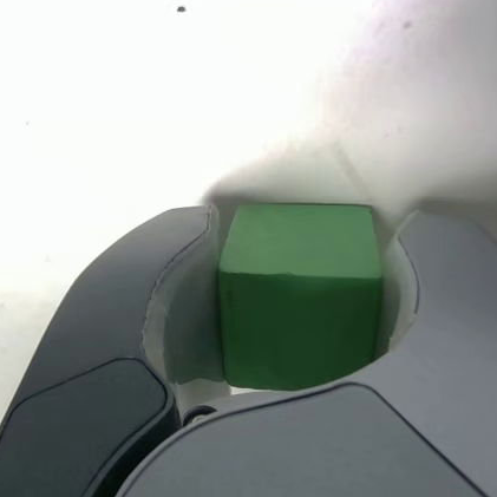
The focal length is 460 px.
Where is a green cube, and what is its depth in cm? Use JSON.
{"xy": [300, 265], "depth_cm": 11.4}
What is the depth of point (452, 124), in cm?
12.5
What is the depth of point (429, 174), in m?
0.134
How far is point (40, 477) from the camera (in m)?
0.060
